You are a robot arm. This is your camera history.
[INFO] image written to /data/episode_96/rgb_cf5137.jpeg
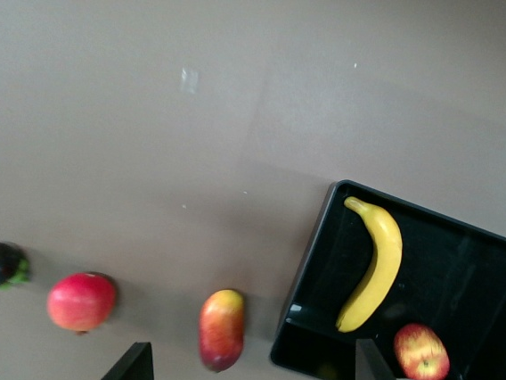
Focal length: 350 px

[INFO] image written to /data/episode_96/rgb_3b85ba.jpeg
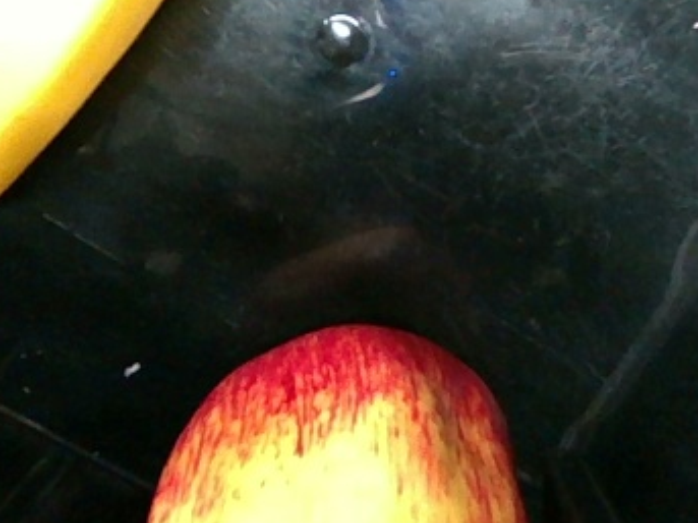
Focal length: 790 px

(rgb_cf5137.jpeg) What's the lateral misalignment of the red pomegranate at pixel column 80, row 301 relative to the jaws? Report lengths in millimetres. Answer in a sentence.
Laterally, the red pomegranate at pixel column 80, row 301 lies away from the gripper tips by 250 millimetres to the left.
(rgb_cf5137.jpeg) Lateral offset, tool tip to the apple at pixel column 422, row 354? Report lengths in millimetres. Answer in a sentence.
Compared with the fingertips, the apple at pixel column 422, row 354 sits off to the side by 200 millimetres to the right.
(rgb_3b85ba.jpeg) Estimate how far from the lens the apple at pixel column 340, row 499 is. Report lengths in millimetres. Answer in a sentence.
The depth of the apple at pixel column 340, row 499 is 114 millimetres.
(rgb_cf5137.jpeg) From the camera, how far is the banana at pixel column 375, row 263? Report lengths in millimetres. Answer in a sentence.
The distance between the camera and the banana at pixel column 375, row 263 comes out to 461 millimetres.
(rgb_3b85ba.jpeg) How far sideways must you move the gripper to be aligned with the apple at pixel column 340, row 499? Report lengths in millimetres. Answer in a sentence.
The horizontal offset in the image from the tool tip to the apple at pixel column 340, row 499 is 6 millimetres to the right.
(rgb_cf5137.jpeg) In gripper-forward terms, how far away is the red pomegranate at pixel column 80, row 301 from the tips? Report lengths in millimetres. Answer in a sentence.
Along the tool axis, the red pomegranate at pixel column 80, row 301 sits beyond the tool tip by 281 millimetres.
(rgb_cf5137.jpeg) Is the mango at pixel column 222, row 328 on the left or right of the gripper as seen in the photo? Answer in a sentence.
Measured against the claw, the mango at pixel column 222, row 328 lies left.
